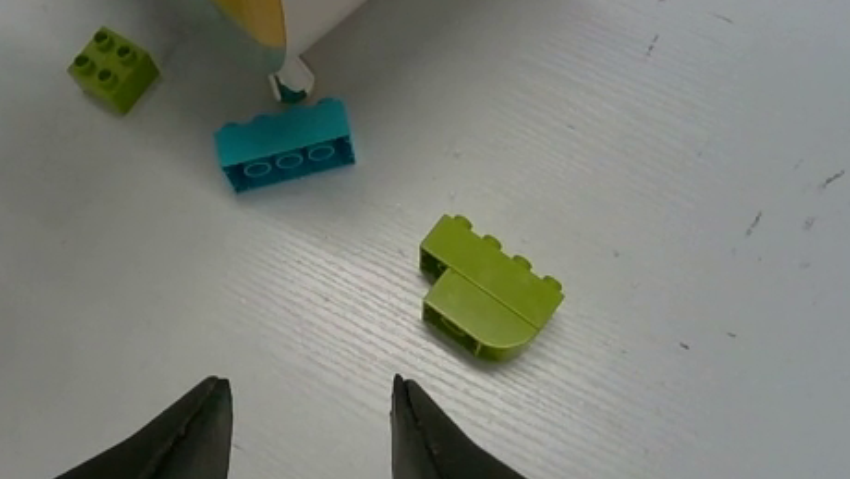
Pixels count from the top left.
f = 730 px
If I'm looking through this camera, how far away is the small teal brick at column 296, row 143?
About 0.337 m
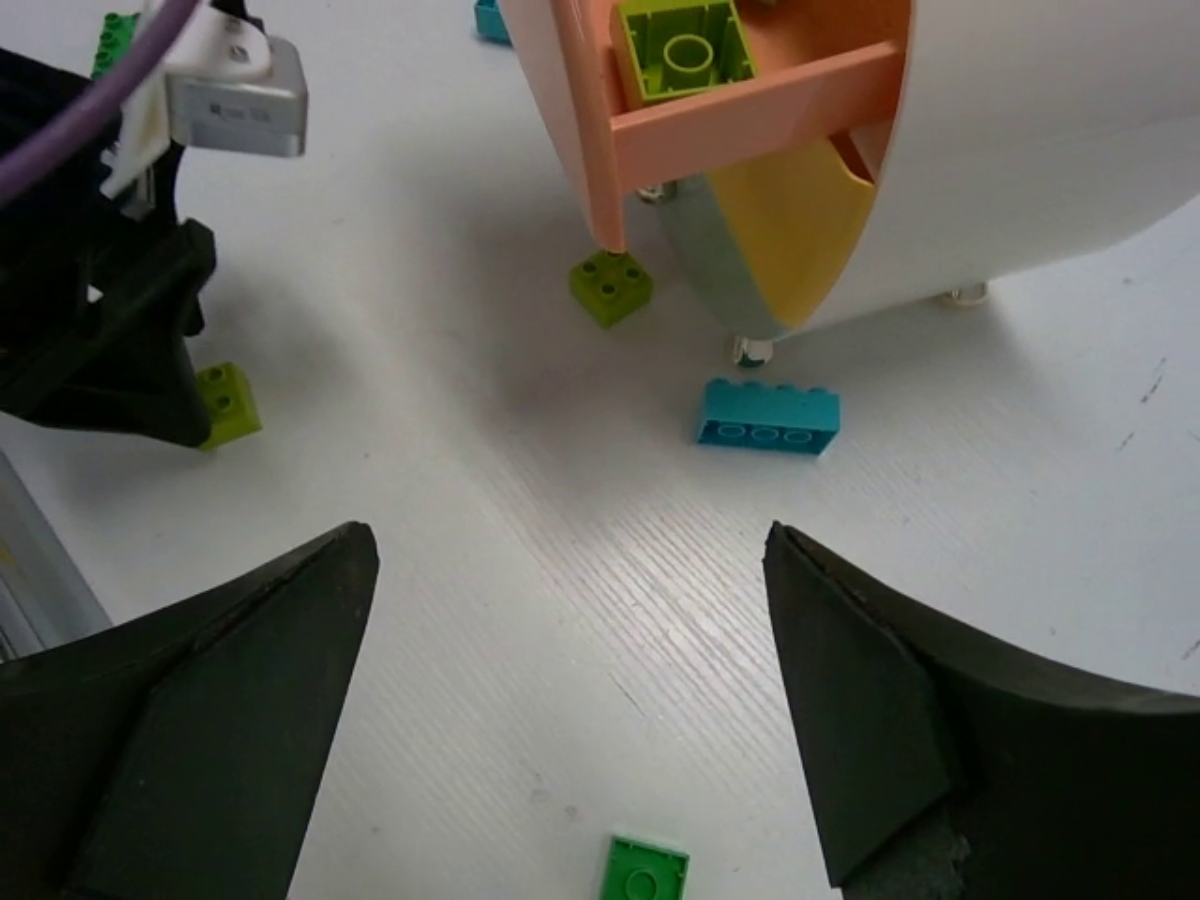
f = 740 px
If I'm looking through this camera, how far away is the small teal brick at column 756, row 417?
About 0.340 m
